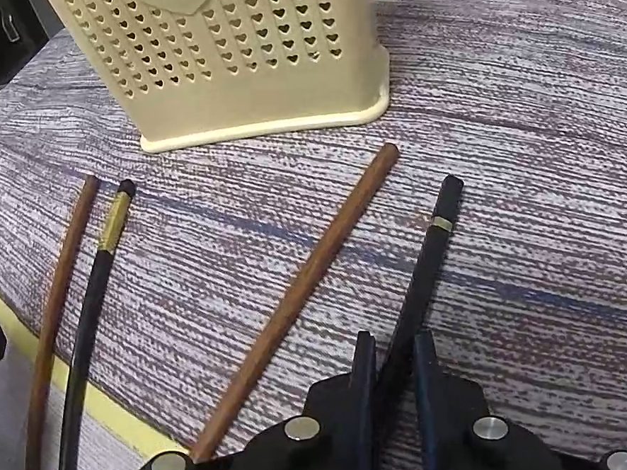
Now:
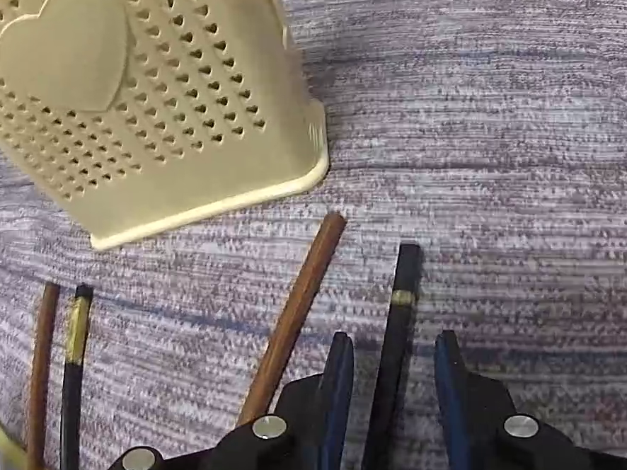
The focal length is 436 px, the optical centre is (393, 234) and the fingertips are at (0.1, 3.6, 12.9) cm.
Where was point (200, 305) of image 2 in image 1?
[247, 210]
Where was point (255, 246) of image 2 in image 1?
[309, 165]
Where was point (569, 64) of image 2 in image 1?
[621, 58]
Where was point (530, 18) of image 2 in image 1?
[590, 11]
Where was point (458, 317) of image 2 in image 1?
[493, 254]
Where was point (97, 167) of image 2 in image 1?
[167, 68]
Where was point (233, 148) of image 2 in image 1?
[306, 71]
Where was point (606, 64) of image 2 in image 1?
out of view
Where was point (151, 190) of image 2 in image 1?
[215, 99]
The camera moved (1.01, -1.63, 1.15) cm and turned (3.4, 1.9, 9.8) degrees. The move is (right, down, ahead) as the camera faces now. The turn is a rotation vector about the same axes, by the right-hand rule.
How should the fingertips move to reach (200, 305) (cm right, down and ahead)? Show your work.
Same point in image 1: (247, 210)
Lens distortion: too large to triangulate
Depth by eye ≈ 15.5 cm
Right of the camera ≈ -7.4 cm
Down from the camera ≈ 2.7 cm
From the fingertips = (right, down, depth) - fingertips = (-7.4, 2.7, 15.5) - (0.1, 3.6, 12.9) = (-7.5, -0.9, 2.6) cm
Is that point where the fingertips would close? no
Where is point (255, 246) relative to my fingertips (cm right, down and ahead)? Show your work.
Same point in image 1: (309, 165)
Lens distortion: small
Corrected for the turn = (309, 165) rotated by (-3.4, -1.9, -9.8) degrees = (286, 207)
Disparity in y = 207 - 246 = -39 px
Pixels from centre = 207 - 234 = -27 px
Depth = (focal length * move down - pixels from centre * move ahead) / disparity = (436 * (-1.63) - (-27) * 1.15) / (-39) = (-710.68 - (-31.05)) / (-39) = -679.63 / (-39) = 17.4 cm
Right of the camera ≈ -5.7 cm
Down from the camera ≈ 0.5 cm
From the fingertips = (right, down, depth) - fingertips = (-5.7, 0.5, 17.4) - (0.1, 3.6, 12.9) = (-5.8, -3.1, 4.5) cm
Is that point where the fingertips would close? no
